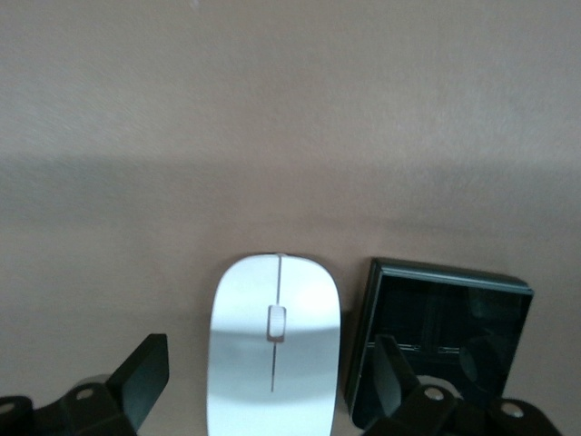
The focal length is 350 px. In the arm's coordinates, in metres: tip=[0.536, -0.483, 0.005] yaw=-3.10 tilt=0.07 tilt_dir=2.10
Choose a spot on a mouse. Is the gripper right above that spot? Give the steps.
Mouse: at (275, 322)
Spot straight below the gripper: (271, 355)
Offset right in the image ≈ 0.003 m
Offset up in the image ≈ 0.021 m
Image right, in the arm's axes = (cos(yaw), sin(yaw)) = (cos(-3.10), sin(-3.10)) = (-0.999, -0.042)
Image up, in the arm's axes = (-sin(yaw), cos(yaw)) = (0.042, -0.999)
Move = offset right × image right + offset up × image up = 0.003 × (-0.999, -0.042) + 0.021 × (0.042, -0.999) = (-0.002, -0.021) m
Target = tip + move = (0.536, -0.483) + (-0.002, -0.021) = (0.534, -0.504) m
Distance to move = √((-0.002)² + (-0.021)²) = 0.021 m
Lined up (within 0.02 m)? 0.021 ≥ 0.02, so no
